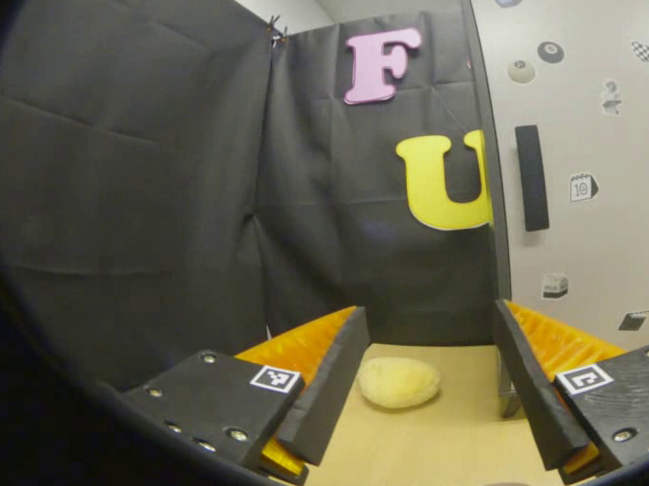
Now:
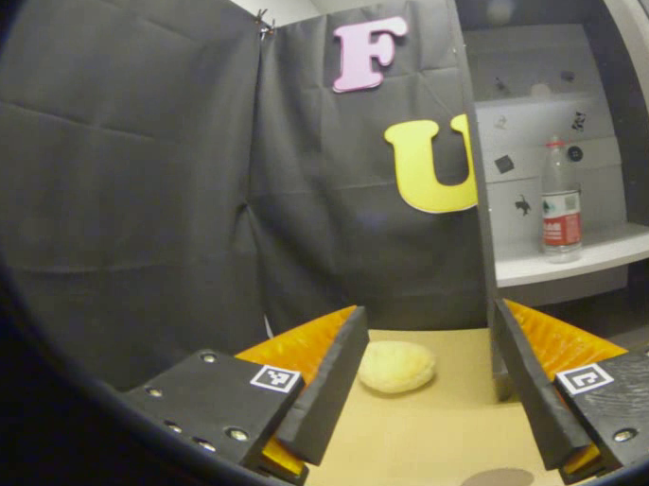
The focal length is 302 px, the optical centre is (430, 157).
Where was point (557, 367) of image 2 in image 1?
on the gripper
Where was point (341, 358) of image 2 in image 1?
on the gripper
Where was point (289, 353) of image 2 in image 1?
on the gripper
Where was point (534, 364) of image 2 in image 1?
on the gripper
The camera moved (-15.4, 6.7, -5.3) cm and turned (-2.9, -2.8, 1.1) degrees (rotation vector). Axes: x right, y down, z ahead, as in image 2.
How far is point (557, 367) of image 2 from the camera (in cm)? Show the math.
Same point in image 1: it moves with the camera, so can't triangulate
Estimated depth ≈ 7.6 cm
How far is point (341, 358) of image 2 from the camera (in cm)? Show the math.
Same point in image 1: it moves with the camera, so can't triangulate
Estimated depth ≈ 9.3 cm
